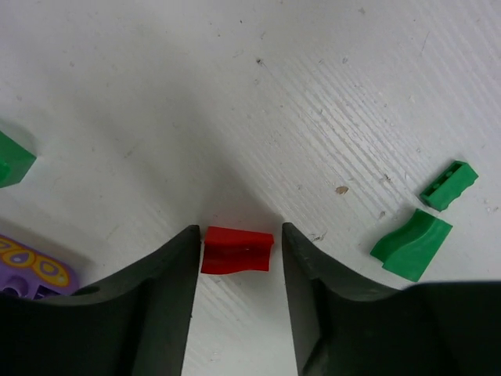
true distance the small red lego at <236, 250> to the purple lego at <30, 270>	9.4 cm
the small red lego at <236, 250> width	2.0 cm
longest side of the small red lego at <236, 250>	3.2 cm
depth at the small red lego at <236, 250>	14.6 cm
